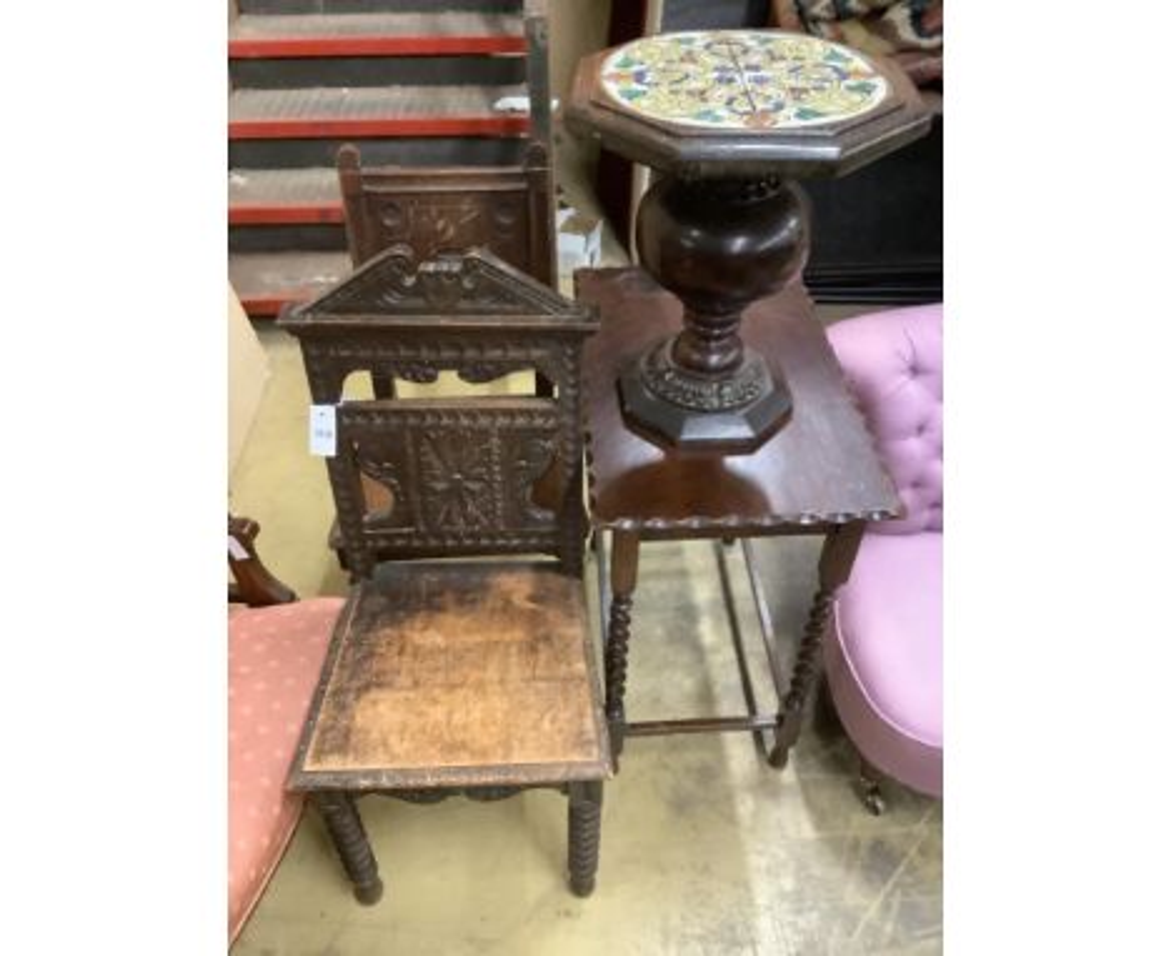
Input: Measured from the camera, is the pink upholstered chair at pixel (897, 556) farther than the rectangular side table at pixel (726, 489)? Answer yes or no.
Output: yes
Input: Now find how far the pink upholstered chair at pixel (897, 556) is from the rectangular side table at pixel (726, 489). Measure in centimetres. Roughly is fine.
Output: 54
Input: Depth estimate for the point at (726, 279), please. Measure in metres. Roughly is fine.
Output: 1.58
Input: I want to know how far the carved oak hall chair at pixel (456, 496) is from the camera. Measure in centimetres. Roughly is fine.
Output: 179
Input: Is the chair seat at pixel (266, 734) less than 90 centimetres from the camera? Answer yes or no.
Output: no
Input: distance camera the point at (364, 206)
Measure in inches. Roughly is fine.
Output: 80
